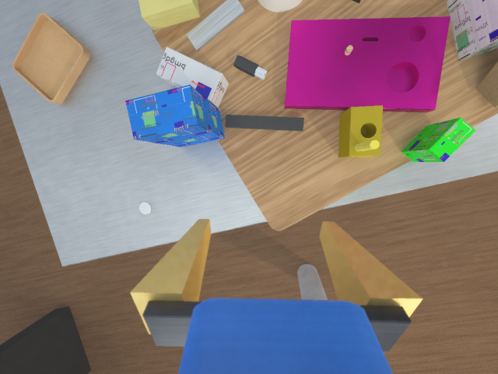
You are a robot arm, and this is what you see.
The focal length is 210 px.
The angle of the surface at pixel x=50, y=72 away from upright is 90°.
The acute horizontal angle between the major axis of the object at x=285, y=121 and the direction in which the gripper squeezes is 3°.
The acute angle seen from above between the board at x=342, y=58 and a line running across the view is 4°.
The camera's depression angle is 80°.
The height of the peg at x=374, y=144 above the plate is 4.6cm.
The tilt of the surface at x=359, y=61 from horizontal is 0°.
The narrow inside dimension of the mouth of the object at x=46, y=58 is 9.3cm.
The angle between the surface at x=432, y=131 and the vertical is 0°.
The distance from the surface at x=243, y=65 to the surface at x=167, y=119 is 15.6cm.
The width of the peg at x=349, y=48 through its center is 0.8cm.
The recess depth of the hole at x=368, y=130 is 2.9cm.
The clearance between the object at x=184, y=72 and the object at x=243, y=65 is 2.4cm.
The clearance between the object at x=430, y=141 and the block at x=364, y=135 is 4.8cm.
